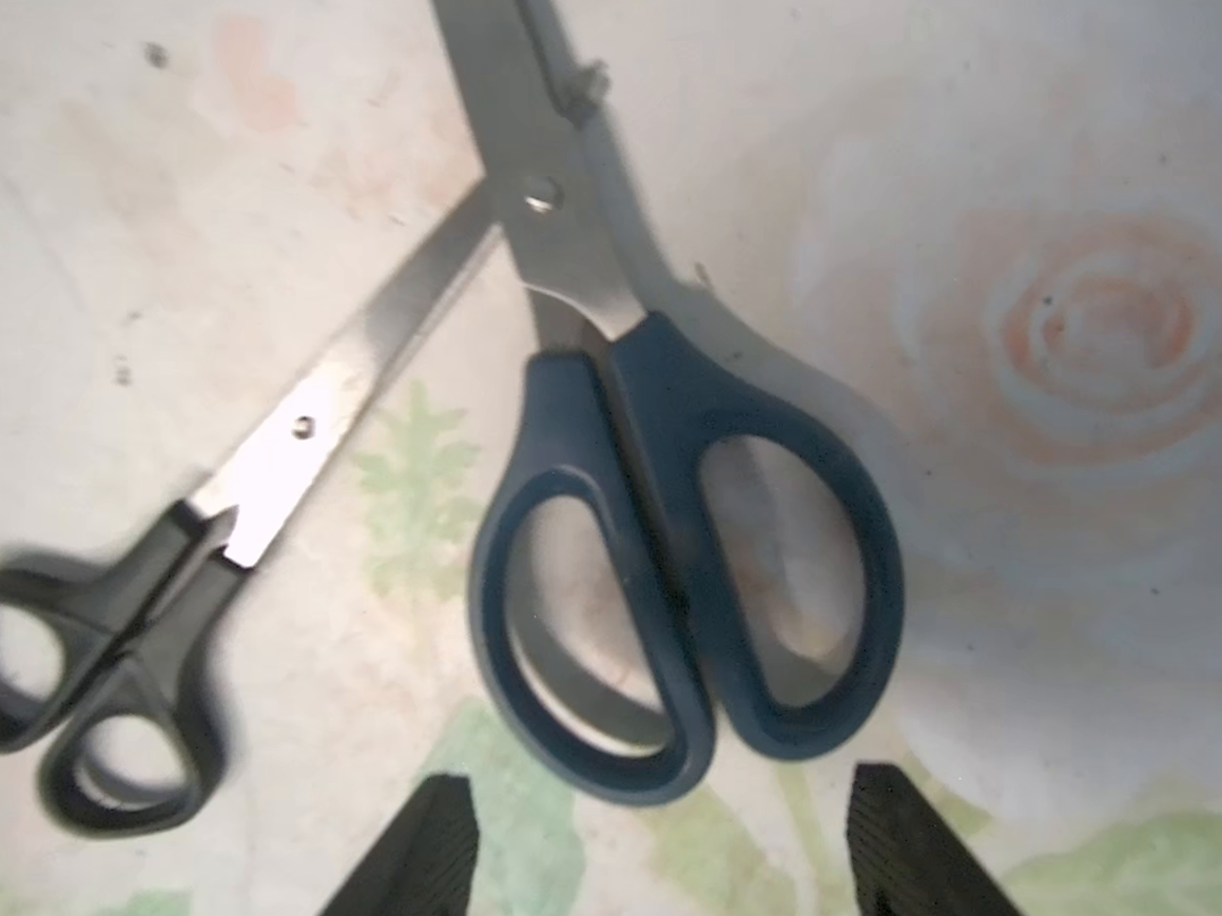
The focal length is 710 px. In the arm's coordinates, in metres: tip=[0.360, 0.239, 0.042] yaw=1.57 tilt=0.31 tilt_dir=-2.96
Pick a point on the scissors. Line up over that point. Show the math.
Scissors: at (628, 403)
Spot straight below the gripper: (647, 693)
Error right in the picture ≈ -0.003 m
Error up in the picture ≈ 0.045 m
Picture right, in the arm's axes = (cos(yaw), sin(yaw)) = (cos(1.57), sin(1.57)) = (0.001, 1.000)
Picture up, in the arm's axes = (-sin(yaw), cos(yaw)) = (-1.000, 0.001)
Move = error right × picture right + error up × picture up = -0.003 × (0.001, 1.000) + 0.045 × (-1.000, 0.001) = (-0.045, -0.003) m
Target = tip + move = (0.360, 0.239) + (-0.045, -0.003) = (0.315, 0.236) m
Distance to move = √((-0.045)² + (-0.003)²) = 0.045 m
Lined up already (within 0.02 m)? 0.045 ≥ 0.02, so no
